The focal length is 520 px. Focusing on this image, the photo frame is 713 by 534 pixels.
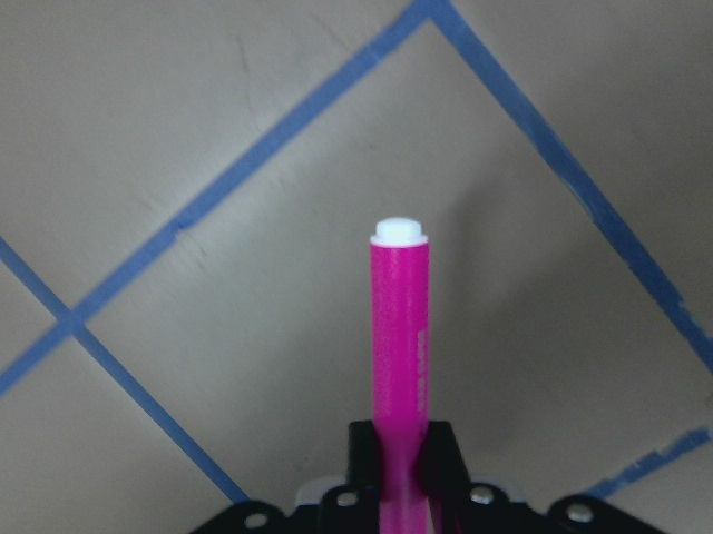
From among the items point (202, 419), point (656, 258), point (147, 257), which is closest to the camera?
point (656, 258)

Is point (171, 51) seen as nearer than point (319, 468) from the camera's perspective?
Yes

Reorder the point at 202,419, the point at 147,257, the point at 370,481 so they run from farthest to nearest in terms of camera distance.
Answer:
the point at 202,419, the point at 147,257, the point at 370,481

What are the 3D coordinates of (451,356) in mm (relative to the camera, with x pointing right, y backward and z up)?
(46, -255, -43)

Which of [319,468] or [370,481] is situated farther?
[319,468]

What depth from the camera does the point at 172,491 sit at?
0.30 m

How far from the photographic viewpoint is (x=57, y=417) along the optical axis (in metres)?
0.29

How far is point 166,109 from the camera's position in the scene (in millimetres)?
242

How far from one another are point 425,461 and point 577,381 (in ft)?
0.44

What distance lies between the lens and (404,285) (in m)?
0.13

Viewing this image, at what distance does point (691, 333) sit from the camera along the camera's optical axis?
237 mm

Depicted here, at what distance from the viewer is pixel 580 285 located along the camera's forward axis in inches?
9.38

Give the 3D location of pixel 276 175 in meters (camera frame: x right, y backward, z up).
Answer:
(-0.039, -0.243, 0.044)

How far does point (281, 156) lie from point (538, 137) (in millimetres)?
115

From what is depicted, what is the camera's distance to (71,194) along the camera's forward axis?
25.9 centimetres

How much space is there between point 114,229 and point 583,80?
230 millimetres

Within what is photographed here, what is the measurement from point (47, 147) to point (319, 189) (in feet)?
0.45

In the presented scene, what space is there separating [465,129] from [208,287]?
0.480 feet

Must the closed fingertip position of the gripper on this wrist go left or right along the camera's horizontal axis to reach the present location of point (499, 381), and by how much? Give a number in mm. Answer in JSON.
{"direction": "right", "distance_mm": 57}

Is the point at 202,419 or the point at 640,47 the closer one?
the point at 640,47

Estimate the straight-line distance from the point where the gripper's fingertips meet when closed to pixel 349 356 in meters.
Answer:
0.10

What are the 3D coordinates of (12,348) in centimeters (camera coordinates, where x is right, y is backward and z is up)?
(-19.3, -28.6, -4.4)

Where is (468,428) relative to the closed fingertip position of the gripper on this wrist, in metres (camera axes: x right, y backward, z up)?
(0.043, -0.104, -0.024)

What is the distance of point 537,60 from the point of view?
0.711 ft

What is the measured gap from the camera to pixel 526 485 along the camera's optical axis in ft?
0.88

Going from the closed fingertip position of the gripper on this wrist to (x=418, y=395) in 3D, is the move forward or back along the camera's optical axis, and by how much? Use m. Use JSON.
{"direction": "back", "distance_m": 0.020}

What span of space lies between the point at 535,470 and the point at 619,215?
135 mm
